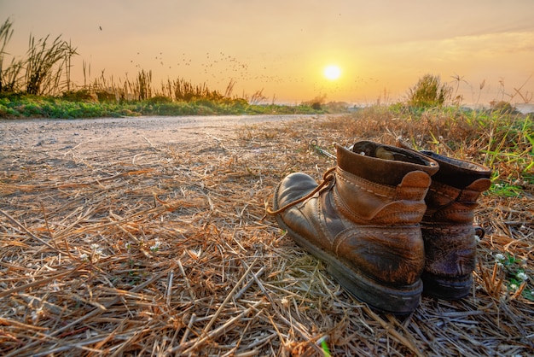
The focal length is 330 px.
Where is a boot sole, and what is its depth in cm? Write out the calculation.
Position in the image: (360, 282)
Opposite edges: (276, 220), (413, 309)
Span in the image = √((413 − 276)² + (309 − 220)²) = 163 px
Real span ≈ 20.4 cm
Distance from the camera = focal length × real span / span in the image = 330 × 20.4 / 163 = 41.3 cm
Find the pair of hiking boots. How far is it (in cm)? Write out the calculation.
Position in the image: (389, 223)
Opposite edges: (273, 201), (481, 237)
Span in the image = √((481 − 273)² + (237 − 201)²) = 211 px
Real span ≈ 27.8 cm
Distance from the camera = focal length × real span / span in the image = 330 × 27.8 / 211 = 43.5 cm
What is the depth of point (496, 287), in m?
0.437
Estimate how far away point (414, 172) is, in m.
0.385
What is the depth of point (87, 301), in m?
0.392
